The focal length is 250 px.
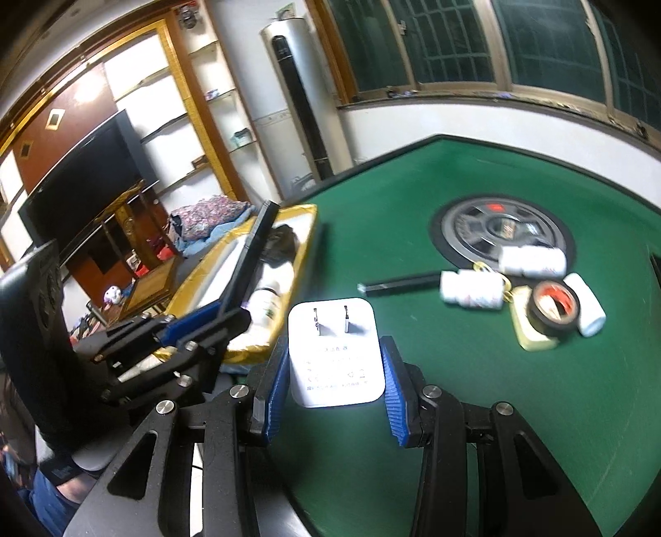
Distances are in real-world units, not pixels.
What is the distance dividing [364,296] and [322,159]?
1.72 m

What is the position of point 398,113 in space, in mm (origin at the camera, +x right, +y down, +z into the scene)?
(404, -1017, 1267)

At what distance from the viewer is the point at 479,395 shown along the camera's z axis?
0.15 meters

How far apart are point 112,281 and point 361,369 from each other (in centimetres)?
215.6

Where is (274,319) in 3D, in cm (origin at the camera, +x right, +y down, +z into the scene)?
(-5.3, 3.5, 23.0)

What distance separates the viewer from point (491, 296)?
18.9 cm

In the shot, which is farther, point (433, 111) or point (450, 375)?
point (433, 111)

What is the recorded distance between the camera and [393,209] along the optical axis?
0.38 metres

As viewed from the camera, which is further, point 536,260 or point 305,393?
point 536,260

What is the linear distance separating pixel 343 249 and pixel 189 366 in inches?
10.17

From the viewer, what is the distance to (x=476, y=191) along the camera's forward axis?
1.184 feet

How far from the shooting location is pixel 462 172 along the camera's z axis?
429mm

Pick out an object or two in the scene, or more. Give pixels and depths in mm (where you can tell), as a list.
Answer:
- white plug adapter (334, 351): 104 mm
- black pen (401, 284): 245 mm
- green table (496, 393): 149 mm
- black tape roll (552, 308)

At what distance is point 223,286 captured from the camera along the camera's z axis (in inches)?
13.14

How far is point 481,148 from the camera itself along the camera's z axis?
1.705ft

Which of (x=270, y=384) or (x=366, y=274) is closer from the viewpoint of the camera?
(x=270, y=384)

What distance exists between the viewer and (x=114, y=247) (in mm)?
1045

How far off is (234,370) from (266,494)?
116 millimetres
